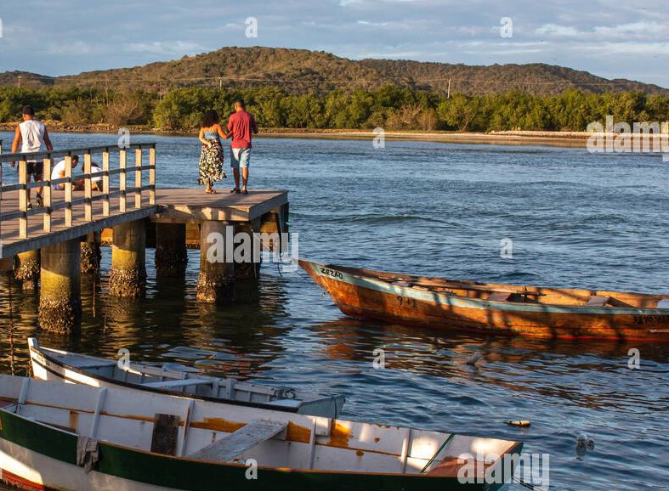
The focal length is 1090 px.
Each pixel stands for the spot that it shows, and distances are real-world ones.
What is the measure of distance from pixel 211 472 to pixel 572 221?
38939mm

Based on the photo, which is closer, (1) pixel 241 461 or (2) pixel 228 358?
(1) pixel 241 461

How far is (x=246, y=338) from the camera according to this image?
21.3m

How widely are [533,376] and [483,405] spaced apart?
97.5 inches

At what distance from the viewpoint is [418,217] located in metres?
47.9

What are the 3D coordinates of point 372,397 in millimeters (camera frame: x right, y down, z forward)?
(604, 2413, 17215)

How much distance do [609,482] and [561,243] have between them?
89.6ft

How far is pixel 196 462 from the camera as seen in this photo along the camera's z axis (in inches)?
425

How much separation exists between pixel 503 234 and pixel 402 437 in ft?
104

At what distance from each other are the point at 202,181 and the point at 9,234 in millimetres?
9580

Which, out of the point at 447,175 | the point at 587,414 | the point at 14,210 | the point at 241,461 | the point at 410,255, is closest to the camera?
the point at 241,461

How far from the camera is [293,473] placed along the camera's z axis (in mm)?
10560

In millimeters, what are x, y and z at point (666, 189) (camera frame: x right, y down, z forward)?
(20009, -3378, 67637)

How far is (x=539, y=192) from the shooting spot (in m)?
64.0

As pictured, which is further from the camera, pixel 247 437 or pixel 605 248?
pixel 605 248

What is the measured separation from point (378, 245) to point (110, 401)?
2634cm

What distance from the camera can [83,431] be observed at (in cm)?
1237

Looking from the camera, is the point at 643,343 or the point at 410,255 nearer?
the point at 643,343

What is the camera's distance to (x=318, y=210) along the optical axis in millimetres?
50096

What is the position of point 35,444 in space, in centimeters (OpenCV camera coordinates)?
(-326, 217, 1160)

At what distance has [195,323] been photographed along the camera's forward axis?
72.9 feet

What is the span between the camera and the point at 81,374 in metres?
13.5

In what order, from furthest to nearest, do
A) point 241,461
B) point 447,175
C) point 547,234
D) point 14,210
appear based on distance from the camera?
point 447,175
point 547,234
point 14,210
point 241,461
